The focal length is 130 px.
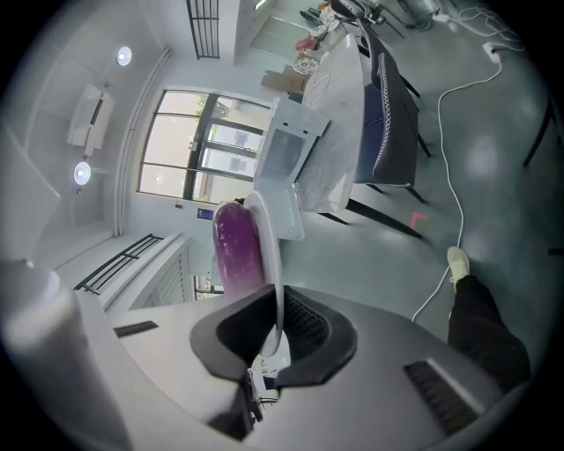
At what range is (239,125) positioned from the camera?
129.21 inches

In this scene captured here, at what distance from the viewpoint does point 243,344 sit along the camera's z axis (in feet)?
0.219

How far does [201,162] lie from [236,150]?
42.23 inches

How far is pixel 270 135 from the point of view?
0.550 metres

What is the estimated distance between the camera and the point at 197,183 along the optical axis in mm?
3390

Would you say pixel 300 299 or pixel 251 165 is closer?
pixel 300 299

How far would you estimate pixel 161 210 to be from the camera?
120.00 inches

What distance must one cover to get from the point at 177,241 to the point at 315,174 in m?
3.804

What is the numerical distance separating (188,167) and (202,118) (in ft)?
4.913

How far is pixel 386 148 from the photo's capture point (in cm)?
27.5

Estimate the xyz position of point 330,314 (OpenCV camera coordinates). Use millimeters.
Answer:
(27, 51, 63)

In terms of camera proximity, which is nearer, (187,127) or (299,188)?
(299,188)

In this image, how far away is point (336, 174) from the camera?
0.467 metres

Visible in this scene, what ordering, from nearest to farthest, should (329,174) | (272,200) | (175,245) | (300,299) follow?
1. (300,299)
2. (329,174)
3. (272,200)
4. (175,245)

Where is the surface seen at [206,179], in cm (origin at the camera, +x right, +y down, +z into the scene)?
(-215.1, -126.7, 343.7)

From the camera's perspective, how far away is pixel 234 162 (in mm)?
3544

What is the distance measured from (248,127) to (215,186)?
2.001 metres

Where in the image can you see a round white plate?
[272, 255]
